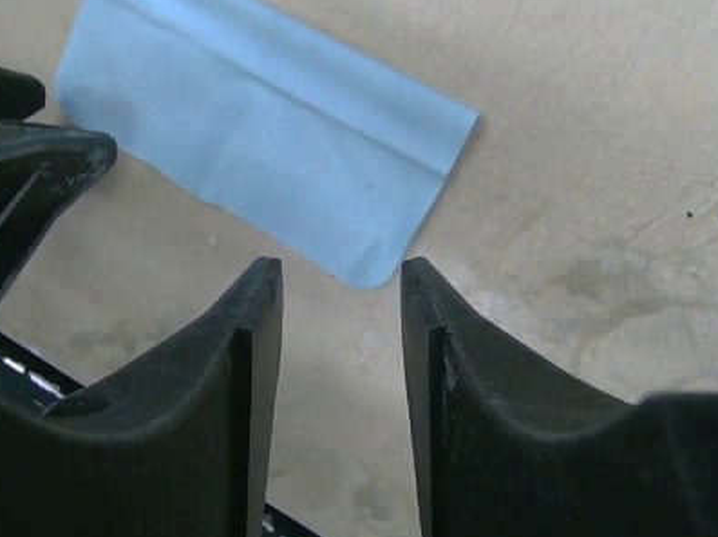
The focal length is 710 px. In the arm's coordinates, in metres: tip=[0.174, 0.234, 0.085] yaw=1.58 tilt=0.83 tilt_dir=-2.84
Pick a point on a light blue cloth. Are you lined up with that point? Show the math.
Light blue cloth: at (275, 123)
Going straight down, the gripper lands at: (415, 225)
Error right in the picture ≈ -0.045 m
Error up in the picture ≈ 0.031 m
Picture right, in the arm's axes = (cos(yaw), sin(yaw)) = (cos(1.58), sin(1.58)) = (-0.009, 1.000)
Picture up, in the arm's axes = (-sin(yaw), cos(yaw)) = (-1.000, -0.009)
Move = error right × picture right + error up × picture up = -0.045 × (-0.009, 1.000) + 0.031 × (-1.000, -0.009) = (-0.031, -0.045) m
New position = tip + move = (0.174, 0.234) + (-0.031, -0.045) = (0.143, 0.189) m
Length of the move = √((-0.031)² + (-0.045)²) = 0.055 m
Lined up (within 0.02 m)? 0.055 ≥ 0.02, so no
